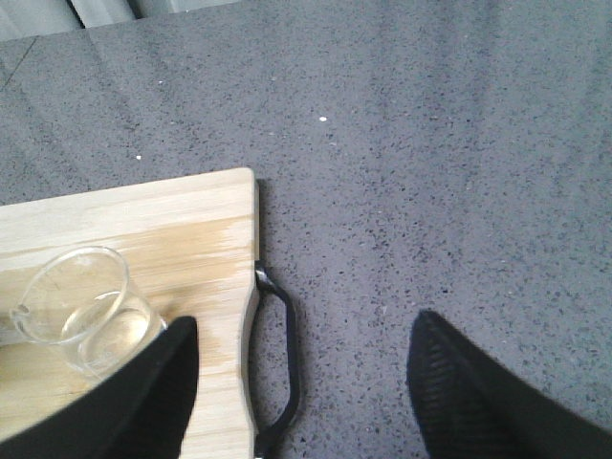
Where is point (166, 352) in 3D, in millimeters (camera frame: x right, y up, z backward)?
(-28, -26, -93)

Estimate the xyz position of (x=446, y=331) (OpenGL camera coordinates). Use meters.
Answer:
(0.030, -0.024, -0.103)

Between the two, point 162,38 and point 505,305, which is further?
point 162,38

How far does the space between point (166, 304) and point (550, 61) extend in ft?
1.162

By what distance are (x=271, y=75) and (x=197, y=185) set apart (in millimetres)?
167

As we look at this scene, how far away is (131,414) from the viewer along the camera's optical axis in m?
0.073

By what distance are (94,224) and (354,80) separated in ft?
0.800

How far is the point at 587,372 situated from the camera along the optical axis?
0.224 metres

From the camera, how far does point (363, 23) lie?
481 mm

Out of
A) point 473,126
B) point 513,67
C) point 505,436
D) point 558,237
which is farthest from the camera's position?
point 513,67

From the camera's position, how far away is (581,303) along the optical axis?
24.7 centimetres

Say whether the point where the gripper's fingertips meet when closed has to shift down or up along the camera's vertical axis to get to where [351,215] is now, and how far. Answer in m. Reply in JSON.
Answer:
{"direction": "up", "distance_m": 0.034}

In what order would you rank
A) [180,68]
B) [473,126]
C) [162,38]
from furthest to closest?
[162,38]
[180,68]
[473,126]

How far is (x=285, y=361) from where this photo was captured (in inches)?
9.74

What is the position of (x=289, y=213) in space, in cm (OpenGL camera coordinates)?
(-1.4, 0.4, -31.9)

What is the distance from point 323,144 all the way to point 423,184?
0.086 m

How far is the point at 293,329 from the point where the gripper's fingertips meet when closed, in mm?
133

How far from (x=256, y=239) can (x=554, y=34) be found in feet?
1.078

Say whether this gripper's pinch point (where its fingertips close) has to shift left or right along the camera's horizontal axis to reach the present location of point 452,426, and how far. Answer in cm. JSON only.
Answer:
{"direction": "right", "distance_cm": 2.7}

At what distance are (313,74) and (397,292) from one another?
0.245m

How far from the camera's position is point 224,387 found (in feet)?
0.735

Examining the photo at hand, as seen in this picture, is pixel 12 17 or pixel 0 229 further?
pixel 12 17

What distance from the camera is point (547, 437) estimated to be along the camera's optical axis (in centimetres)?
6.6

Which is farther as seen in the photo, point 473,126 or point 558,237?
point 473,126

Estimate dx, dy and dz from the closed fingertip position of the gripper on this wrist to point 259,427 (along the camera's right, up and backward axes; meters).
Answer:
(-0.025, -0.068, -0.109)

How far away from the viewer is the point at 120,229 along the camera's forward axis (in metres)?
0.307

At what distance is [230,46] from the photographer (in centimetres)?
48.8
